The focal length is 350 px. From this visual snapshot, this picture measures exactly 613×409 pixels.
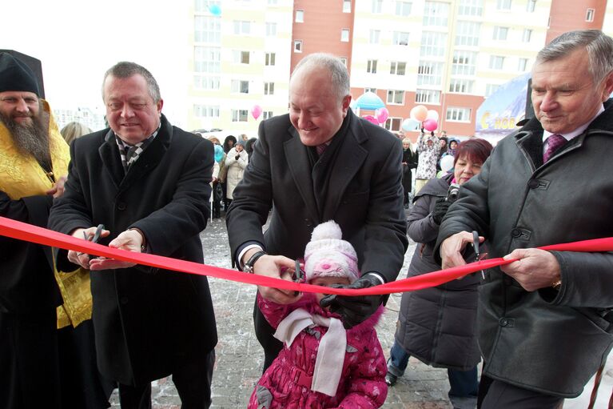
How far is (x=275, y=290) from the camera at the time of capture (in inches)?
59.5

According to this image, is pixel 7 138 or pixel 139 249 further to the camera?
pixel 7 138

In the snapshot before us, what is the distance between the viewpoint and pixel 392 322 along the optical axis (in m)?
4.40

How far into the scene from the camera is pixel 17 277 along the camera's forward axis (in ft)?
7.19

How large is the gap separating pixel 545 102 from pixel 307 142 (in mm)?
1067

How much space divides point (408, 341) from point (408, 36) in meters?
43.4

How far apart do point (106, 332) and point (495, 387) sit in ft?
6.98

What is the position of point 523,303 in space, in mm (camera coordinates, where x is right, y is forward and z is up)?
(1018, 1639, -466)

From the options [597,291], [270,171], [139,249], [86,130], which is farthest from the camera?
[86,130]

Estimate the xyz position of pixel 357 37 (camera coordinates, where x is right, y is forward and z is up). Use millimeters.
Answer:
(5717, 38969, 18670)

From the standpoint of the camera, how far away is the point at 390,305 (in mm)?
4836

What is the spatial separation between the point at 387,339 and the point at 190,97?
40.8 m

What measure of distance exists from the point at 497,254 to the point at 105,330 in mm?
2212

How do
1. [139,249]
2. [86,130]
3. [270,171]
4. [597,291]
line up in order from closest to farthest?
[597,291]
[139,249]
[270,171]
[86,130]

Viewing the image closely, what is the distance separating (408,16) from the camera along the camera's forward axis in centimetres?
3944

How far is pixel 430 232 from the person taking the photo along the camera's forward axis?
2.76m

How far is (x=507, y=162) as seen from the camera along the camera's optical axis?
1.77m

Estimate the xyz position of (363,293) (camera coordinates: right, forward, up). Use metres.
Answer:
(0.23, 1.41, -0.36)

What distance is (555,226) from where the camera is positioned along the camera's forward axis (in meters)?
1.51

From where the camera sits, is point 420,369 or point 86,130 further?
point 86,130

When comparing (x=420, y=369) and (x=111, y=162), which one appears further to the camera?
(x=420, y=369)

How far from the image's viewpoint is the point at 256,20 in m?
37.6

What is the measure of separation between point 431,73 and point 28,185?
45.9 m
